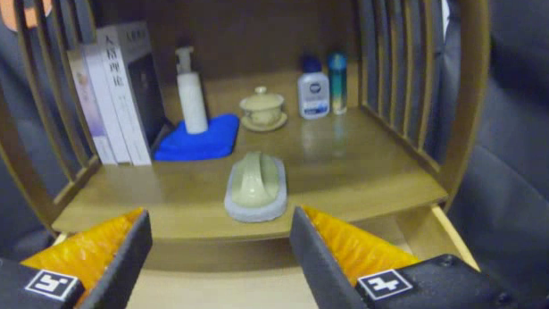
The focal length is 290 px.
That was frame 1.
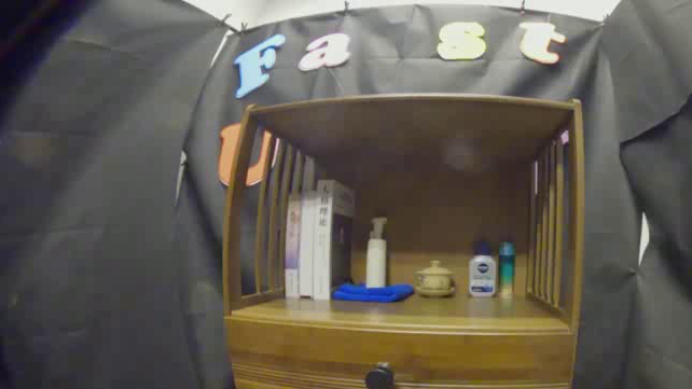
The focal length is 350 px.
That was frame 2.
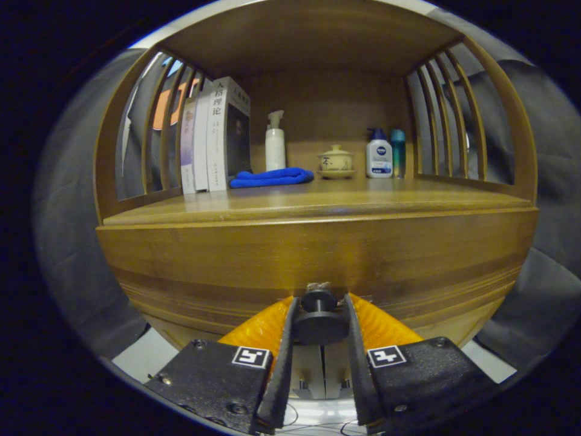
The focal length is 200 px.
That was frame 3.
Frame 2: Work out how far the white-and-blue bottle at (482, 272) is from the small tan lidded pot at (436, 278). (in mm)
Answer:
approximately 108 mm
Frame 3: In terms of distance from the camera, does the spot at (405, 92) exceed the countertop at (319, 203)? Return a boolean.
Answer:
true
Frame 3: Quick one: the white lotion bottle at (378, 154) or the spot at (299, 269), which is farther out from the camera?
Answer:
the white lotion bottle at (378, 154)
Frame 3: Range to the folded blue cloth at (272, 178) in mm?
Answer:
approximately 332 mm
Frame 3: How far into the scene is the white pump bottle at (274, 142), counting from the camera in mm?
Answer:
approximately 403 mm
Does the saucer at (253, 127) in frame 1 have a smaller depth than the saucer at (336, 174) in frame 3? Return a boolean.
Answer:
false
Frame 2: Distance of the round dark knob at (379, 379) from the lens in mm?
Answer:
approximately 405 mm
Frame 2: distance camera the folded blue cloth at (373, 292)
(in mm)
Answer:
approximately 669 mm
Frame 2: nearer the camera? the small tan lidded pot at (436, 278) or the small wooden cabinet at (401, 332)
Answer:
the small wooden cabinet
